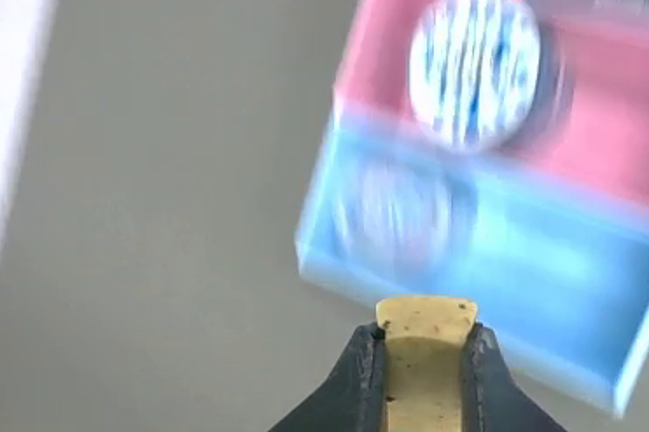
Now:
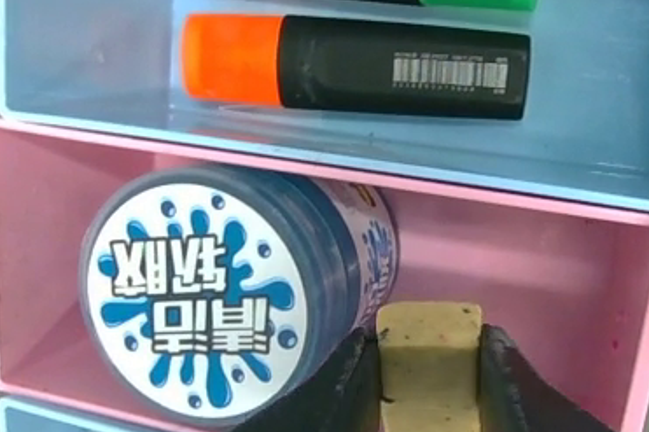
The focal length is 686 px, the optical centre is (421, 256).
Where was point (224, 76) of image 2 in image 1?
out of view
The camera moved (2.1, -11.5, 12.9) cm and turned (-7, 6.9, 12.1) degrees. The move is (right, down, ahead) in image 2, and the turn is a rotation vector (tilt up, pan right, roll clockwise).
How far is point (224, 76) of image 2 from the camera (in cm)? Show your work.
In image 1: out of view, so can't triangulate
Depth by eye ≈ 20.5 cm
